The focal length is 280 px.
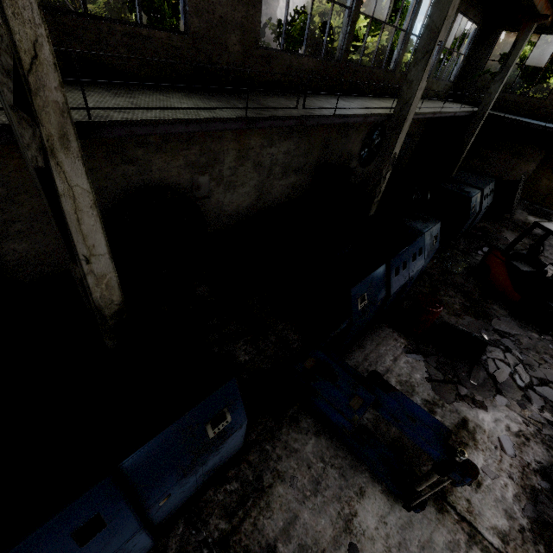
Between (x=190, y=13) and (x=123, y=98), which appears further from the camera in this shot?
(x=190, y=13)

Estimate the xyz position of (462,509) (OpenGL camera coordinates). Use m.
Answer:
(2.90, -3.63, -4.31)

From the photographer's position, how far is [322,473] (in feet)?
14.5

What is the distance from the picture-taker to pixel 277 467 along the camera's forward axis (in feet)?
14.4

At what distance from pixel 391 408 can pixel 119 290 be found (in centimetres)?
433

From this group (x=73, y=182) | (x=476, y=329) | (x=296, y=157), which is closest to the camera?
(x=73, y=182)

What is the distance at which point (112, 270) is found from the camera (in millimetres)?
4062

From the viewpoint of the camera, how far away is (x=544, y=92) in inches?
719

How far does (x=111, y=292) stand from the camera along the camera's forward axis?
4234 millimetres

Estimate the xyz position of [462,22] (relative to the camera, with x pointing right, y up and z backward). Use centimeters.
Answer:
(3565, 4855, -5294)

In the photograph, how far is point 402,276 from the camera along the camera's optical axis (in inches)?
265

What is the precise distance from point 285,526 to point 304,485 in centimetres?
57

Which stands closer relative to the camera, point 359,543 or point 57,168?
point 57,168

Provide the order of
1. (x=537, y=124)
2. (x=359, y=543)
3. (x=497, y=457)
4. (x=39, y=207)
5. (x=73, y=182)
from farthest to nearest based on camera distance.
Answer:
(x=537, y=124) > (x=39, y=207) > (x=497, y=457) > (x=359, y=543) > (x=73, y=182)

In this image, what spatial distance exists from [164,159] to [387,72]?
10278mm

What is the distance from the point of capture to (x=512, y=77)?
17.8 metres

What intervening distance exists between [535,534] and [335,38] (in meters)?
21.6

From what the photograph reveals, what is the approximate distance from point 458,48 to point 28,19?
135ft

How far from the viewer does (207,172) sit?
782 centimetres

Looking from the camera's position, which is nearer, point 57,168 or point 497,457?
point 57,168

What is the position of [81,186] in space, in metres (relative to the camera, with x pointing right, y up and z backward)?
(-2.26, 1.05, -3.21)

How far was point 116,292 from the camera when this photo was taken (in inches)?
169

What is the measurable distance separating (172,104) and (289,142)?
5.58m
